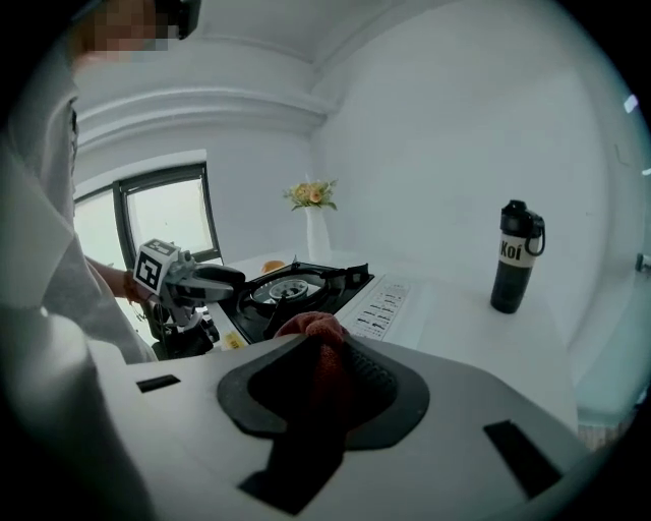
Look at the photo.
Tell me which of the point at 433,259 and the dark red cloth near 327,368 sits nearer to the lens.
dark red cloth near 327,368
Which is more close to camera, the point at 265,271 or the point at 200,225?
point at 265,271
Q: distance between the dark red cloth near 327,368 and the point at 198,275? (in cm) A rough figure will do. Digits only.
30
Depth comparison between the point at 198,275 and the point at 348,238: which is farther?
point at 348,238
